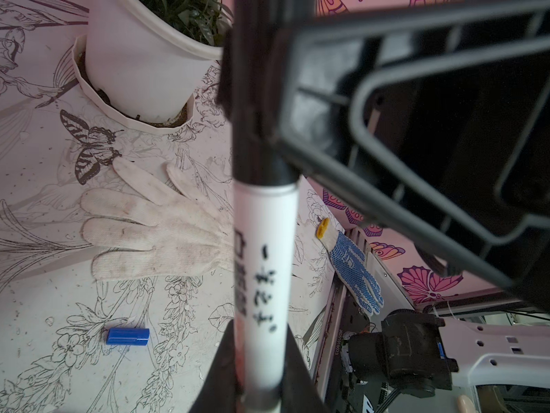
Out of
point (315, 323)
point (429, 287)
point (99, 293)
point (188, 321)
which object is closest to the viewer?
point (99, 293)

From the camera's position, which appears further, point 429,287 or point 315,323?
point 429,287

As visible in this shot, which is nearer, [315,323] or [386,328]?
[386,328]

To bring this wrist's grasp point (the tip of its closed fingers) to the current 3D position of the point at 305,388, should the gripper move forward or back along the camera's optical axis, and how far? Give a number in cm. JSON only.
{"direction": "back", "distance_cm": 3.2}

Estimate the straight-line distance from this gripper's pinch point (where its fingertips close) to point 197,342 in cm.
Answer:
20.1

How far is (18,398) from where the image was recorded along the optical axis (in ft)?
0.51

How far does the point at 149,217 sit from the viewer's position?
0.871 feet

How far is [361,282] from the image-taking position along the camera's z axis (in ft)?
1.68

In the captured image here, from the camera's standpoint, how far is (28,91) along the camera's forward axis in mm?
231

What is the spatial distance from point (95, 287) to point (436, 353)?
0.39 m

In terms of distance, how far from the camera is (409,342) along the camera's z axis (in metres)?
0.32

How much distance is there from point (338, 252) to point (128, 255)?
39.4 cm

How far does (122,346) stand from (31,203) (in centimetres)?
15.1

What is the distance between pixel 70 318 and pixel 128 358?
0.06m

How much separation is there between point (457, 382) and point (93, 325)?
395 millimetres

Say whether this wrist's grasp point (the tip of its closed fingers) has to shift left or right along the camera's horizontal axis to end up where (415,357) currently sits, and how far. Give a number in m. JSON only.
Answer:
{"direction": "right", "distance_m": 0.182}

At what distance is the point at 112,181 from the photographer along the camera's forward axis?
25.8 cm

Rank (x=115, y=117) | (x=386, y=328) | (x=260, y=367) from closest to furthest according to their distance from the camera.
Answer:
1. (x=260, y=367)
2. (x=115, y=117)
3. (x=386, y=328)

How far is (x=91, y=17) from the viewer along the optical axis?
0.23 meters

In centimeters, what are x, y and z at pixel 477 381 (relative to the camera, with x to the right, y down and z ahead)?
(22.9, 18.6, 28.4)

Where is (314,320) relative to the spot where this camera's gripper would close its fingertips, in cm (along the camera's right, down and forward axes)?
(7.0, 12.9, 29.9)

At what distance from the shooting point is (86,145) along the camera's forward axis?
0.25 meters

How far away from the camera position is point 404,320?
0.34 meters

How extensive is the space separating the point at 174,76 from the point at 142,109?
0.225ft

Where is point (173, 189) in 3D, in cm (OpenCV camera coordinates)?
(-14.0, -2.2, 30.8)

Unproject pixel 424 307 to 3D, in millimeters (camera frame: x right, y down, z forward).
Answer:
(389, 246, 642)

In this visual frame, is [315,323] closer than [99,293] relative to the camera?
No
